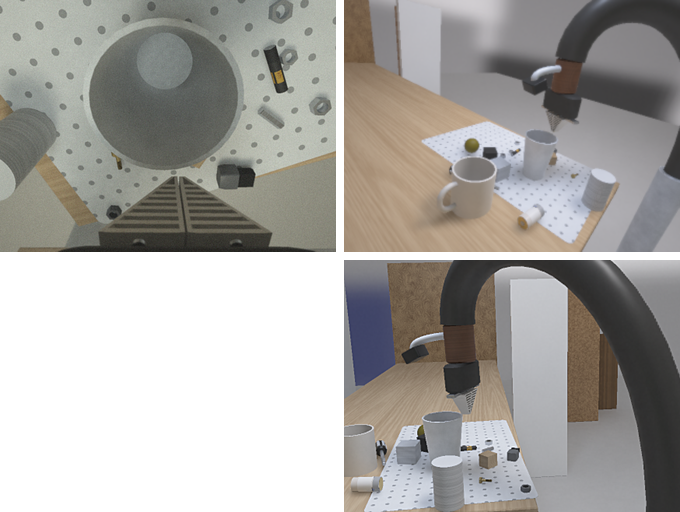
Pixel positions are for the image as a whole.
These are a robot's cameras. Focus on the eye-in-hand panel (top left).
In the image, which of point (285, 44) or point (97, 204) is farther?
point (97, 204)

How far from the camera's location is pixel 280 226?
4.107 ft

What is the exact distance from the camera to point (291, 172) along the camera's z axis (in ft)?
3.591

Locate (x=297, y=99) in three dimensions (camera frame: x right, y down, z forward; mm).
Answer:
(128, -26, 235)

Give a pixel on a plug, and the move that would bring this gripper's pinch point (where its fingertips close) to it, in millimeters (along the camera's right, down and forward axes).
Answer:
(235, 177), offset (65, 19, 116)

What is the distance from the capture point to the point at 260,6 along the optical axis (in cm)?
19.8

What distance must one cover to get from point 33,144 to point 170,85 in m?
0.132

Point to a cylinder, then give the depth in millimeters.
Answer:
(22,146), 195 millimeters

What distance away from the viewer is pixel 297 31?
0.207m

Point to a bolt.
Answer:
[118,161]

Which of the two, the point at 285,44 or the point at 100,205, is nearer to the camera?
the point at 285,44

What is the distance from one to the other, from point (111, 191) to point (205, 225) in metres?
0.213

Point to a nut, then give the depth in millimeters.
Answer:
(292, 59), 214 millimeters

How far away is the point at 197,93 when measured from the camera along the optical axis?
0.603 ft

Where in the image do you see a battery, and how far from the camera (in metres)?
[275, 69], 0.211 metres

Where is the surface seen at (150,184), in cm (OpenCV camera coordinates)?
(-2.1, 6.9, 28.1)

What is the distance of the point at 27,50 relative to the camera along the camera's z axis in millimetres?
212

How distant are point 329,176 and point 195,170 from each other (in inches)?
44.07

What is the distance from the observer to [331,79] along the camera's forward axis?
8.91 inches

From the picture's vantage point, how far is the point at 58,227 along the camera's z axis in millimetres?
1242

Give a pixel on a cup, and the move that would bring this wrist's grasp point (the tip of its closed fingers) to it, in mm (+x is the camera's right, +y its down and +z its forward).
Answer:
(163,94), offset (-10, -64, 80)

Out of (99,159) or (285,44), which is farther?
(99,159)

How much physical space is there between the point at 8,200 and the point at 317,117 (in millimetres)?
1357
